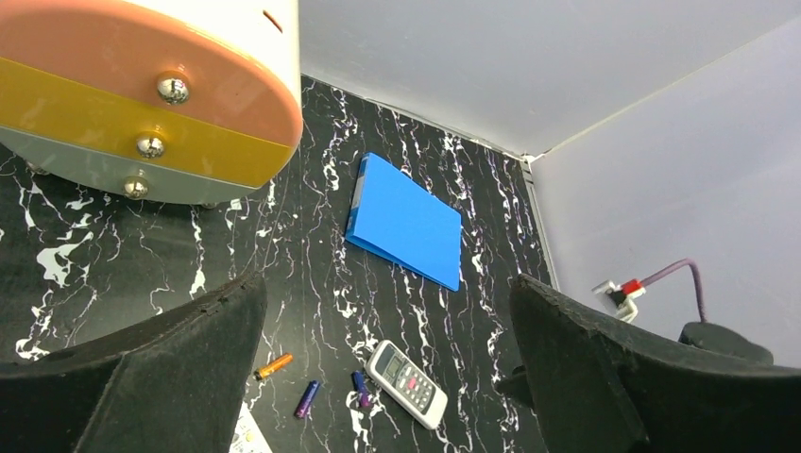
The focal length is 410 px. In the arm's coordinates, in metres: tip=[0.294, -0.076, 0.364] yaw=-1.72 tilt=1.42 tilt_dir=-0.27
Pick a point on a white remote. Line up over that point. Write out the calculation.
White remote: pixel (393, 372)
Where the gripper would land: (166, 384)
Gap right in the image ≈ 0.266 m
Gap up in the image ≈ 0.037 m
Image right, in the arm's axes = (cos(yaw), sin(yaw)) = (cos(-1.72), sin(-1.72)) = (-0.149, -0.989)
Image up, in the arm's axes = (-sin(yaw), cos(yaw)) = (0.989, -0.149)
Move = gap right * image right + gap up * image up = 0.266 * (-0.149, -0.989) + 0.037 * (0.989, -0.149) = (-0.003, -0.269) m
Goal = tip + move = (0.294, -0.076) + (-0.003, -0.269) = (0.291, -0.345) m
Distance to move = sqrt((-0.003)^2 + (-0.269)^2) = 0.269 m
Already lined up (within 0.02 m)? 0.269 >= 0.02, so no
